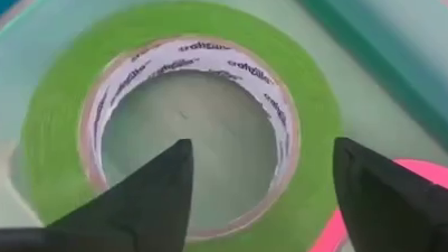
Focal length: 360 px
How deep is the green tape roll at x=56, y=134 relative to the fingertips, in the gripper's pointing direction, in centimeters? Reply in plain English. Moving straight along its axis, the tool tip reaches the level of the green tape roll at x=56, y=134 after 2.6 cm.
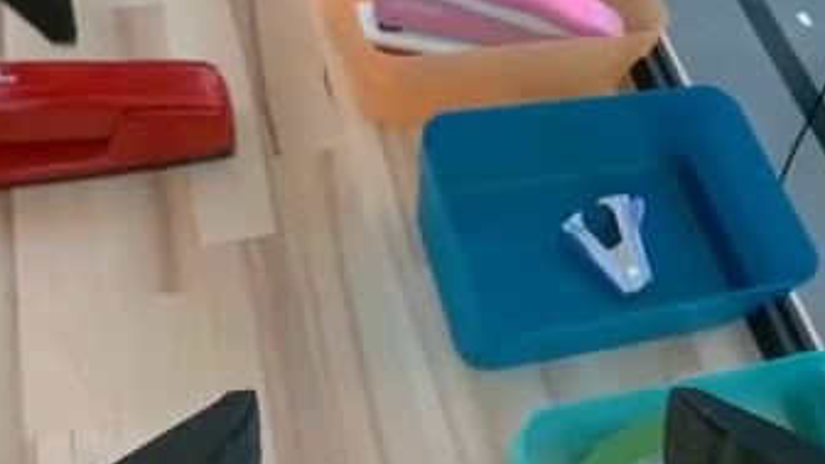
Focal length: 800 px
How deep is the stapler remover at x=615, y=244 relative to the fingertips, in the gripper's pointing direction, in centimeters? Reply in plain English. Moving straight along its axis, the tool tip reaches the level of the stapler remover at x=615, y=244 after 34.0 cm.
